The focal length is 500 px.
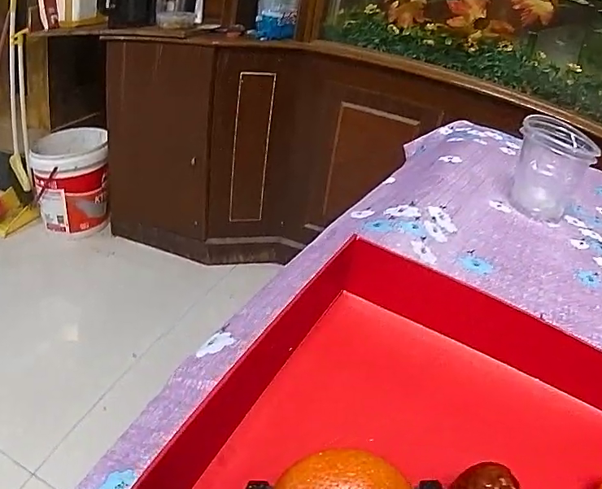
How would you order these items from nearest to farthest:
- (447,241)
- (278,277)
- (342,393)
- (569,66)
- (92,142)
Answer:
(342,393)
(278,277)
(447,241)
(569,66)
(92,142)

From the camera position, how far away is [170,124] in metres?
1.45

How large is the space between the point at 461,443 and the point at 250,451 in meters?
0.09

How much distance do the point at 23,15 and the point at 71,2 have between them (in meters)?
0.25

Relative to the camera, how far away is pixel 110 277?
5.046ft

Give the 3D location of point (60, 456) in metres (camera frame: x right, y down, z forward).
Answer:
(-0.561, 0.445, 0.971)

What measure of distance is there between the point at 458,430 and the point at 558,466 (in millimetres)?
50

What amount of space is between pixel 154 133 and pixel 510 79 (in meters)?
1.03

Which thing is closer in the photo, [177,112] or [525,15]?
[525,15]

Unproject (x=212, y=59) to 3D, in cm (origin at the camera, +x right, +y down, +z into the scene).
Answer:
(-24.3, -51.5, 129.8)

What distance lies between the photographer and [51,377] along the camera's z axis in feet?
3.82

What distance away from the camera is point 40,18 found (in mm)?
1497

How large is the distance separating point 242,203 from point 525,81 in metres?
0.91

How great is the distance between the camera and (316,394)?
7.68 inches

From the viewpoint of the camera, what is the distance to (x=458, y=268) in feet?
1.06

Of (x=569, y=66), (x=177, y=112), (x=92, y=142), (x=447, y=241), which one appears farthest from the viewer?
(x=92, y=142)

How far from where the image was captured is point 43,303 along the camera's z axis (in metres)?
1.40

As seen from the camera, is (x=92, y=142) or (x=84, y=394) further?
(x=92, y=142)

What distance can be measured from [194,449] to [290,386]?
0.06m

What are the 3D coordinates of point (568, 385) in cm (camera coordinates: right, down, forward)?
(13.4, 6.5, 21.7)

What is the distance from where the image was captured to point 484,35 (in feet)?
3.90

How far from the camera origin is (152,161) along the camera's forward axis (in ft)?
5.05

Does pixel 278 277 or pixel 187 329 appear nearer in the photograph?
pixel 278 277
